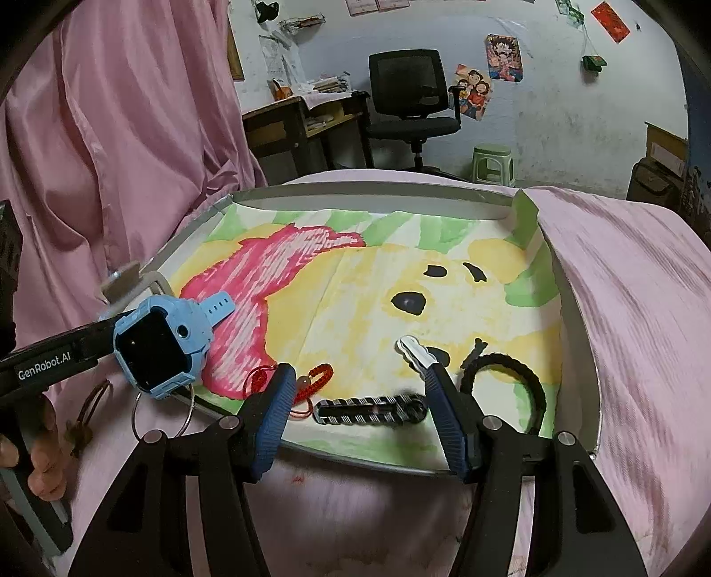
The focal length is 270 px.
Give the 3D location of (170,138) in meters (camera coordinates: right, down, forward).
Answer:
(-0.513, -0.442, 0.520)

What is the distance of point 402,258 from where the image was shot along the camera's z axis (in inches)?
8.44

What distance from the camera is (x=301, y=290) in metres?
0.200

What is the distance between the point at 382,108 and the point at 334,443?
1.774 meters

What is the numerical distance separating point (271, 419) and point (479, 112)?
2047mm

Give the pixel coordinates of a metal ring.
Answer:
[164, 415]

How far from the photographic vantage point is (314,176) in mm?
465

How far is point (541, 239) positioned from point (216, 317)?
0.254m

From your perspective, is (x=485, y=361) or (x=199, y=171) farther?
(x=199, y=171)

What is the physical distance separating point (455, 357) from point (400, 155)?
193.7 centimetres

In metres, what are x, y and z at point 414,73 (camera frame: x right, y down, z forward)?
(0.340, -1.349, 1.187)

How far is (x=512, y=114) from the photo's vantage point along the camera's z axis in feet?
4.340

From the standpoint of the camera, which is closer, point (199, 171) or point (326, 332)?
point (326, 332)

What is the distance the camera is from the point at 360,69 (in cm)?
129.5

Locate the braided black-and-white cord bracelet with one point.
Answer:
[371,410]

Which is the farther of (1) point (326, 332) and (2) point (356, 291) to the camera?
(2) point (356, 291)

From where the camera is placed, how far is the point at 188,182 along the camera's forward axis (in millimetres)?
621

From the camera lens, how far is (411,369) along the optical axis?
0.467 feet

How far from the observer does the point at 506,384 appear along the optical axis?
0.127 m

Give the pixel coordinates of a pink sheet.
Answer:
[644,333]
